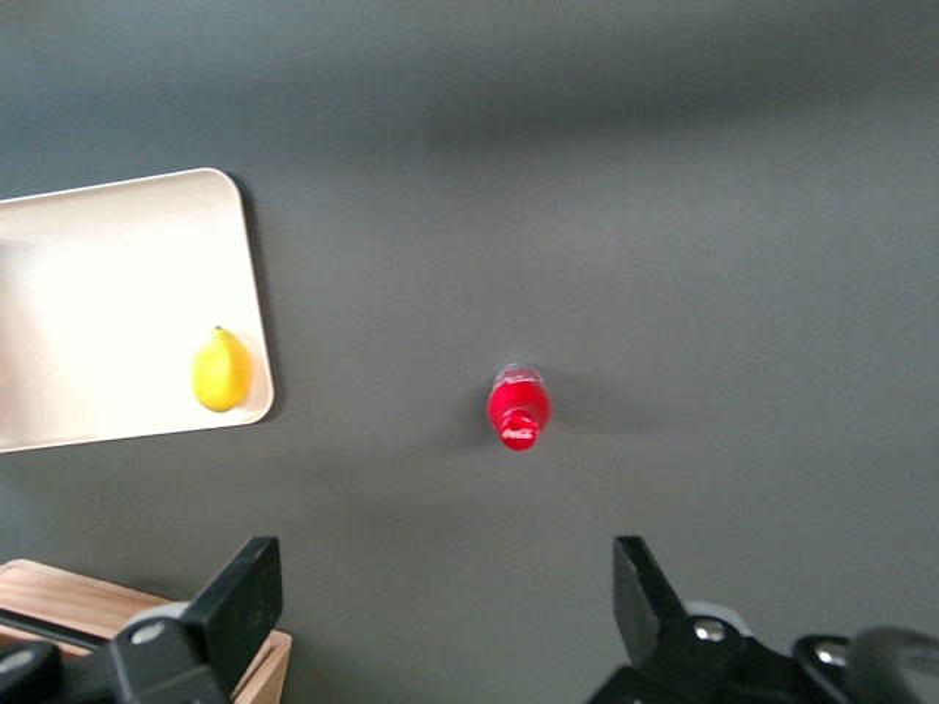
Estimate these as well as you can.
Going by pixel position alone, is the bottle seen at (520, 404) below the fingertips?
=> No
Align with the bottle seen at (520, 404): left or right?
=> Right
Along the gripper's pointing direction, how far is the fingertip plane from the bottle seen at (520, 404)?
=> Approx. 0.267 meters
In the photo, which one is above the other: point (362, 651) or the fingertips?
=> The fingertips
